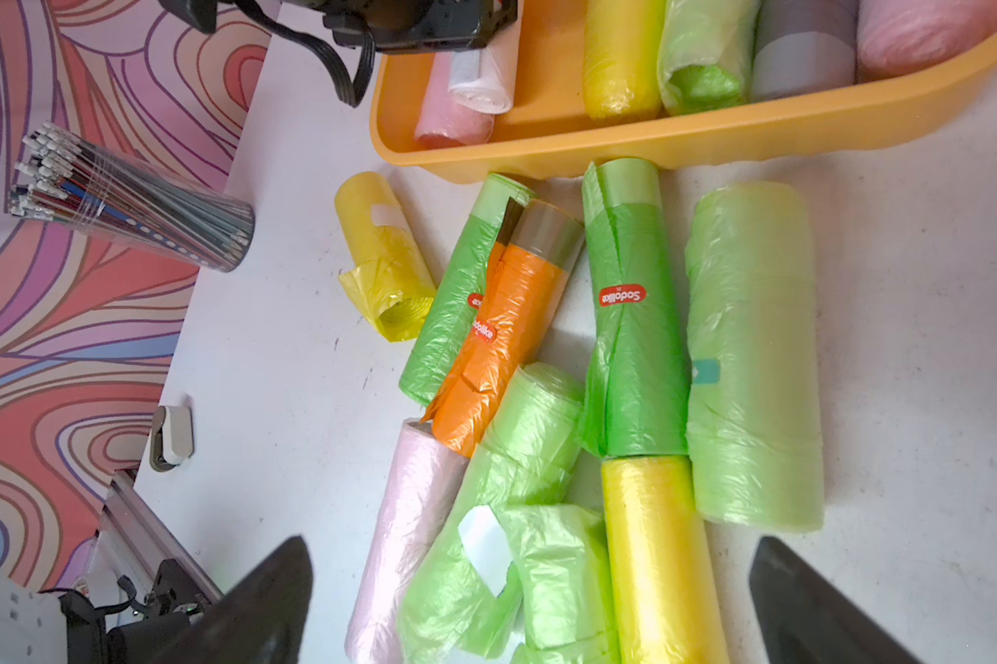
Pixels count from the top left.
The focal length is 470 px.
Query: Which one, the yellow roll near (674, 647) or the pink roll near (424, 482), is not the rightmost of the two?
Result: the pink roll
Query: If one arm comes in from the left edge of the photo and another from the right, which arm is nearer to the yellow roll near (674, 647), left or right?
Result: right
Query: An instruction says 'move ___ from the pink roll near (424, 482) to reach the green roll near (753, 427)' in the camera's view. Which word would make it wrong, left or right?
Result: left
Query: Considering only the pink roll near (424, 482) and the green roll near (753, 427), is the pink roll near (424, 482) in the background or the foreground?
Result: the background
